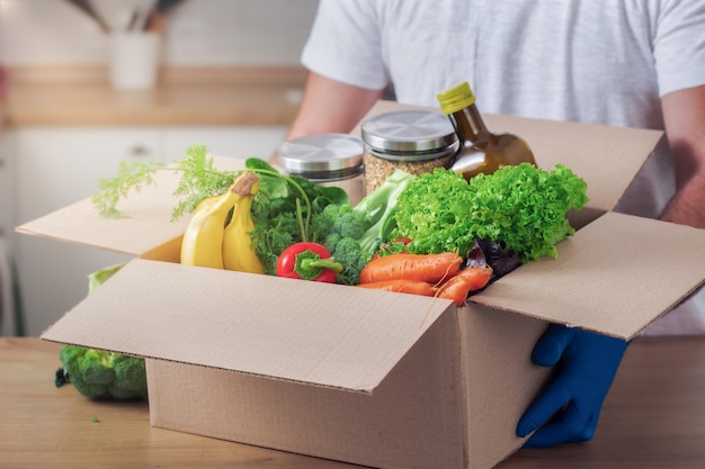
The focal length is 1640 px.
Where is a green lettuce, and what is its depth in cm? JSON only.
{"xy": [490, 210], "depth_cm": 173.6}
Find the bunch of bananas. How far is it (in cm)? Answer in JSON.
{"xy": [224, 232], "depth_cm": 183.3}
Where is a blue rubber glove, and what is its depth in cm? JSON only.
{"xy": [571, 385], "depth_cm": 179.7}
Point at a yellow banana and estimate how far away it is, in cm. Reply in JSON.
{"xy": [242, 231], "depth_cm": 182.4}
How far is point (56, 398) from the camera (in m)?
1.887
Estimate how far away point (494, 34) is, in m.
2.365
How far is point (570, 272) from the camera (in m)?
1.728
